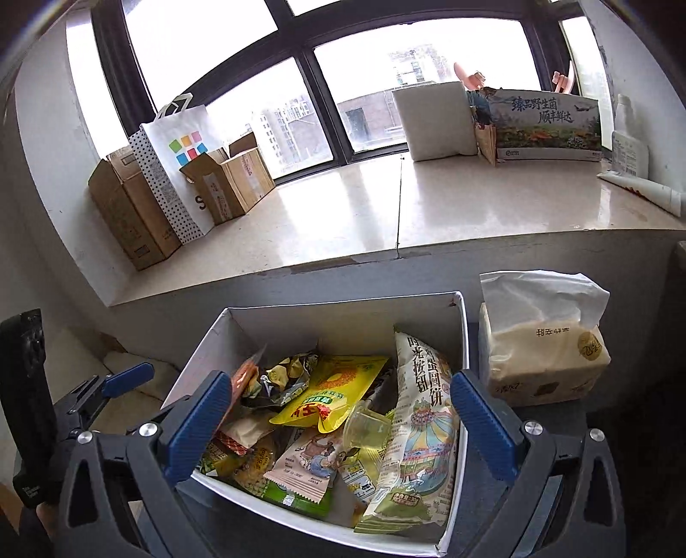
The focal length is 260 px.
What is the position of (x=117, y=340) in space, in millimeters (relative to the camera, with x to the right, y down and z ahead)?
(-937, 183, 818)

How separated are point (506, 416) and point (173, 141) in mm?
873

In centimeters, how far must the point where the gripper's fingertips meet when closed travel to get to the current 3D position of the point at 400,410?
10.6

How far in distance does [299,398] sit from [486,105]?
0.586 m

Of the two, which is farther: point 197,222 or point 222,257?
point 197,222

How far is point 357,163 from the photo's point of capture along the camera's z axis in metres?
0.693

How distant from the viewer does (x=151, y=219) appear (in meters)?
0.601

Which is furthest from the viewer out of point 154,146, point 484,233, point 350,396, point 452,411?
point 154,146

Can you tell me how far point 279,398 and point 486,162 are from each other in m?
0.544

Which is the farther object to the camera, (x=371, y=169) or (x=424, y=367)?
(x=371, y=169)

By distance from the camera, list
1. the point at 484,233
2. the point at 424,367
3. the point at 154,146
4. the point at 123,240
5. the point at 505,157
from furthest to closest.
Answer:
the point at 123,240
the point at 154,146
the point at 505,157
the point at 484,233
the point at 424,367

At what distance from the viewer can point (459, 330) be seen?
0.235 metres

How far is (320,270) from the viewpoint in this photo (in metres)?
0.326

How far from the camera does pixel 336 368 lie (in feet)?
0.956

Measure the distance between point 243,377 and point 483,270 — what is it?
295mm

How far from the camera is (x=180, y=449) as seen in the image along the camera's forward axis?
63 millimetres

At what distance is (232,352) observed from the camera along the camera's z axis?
1.086ft

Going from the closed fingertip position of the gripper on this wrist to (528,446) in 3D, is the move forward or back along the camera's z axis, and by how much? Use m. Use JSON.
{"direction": "back", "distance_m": 0.074}

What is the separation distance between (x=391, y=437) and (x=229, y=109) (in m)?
0.996

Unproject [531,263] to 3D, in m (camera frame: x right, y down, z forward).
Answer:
(0.221, -0.039, 0.241)

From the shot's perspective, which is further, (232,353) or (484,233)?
(232,353)

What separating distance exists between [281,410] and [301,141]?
794 millimetres

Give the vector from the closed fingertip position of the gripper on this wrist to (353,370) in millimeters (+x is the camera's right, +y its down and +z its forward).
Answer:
(16, 42, 145)

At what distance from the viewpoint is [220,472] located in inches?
8.40

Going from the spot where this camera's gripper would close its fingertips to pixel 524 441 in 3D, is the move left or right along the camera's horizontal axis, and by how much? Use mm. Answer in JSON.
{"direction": "right", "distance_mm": 57}

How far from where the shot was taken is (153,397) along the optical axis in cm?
79.4

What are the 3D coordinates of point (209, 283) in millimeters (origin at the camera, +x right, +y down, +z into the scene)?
(-213, -22, 399)
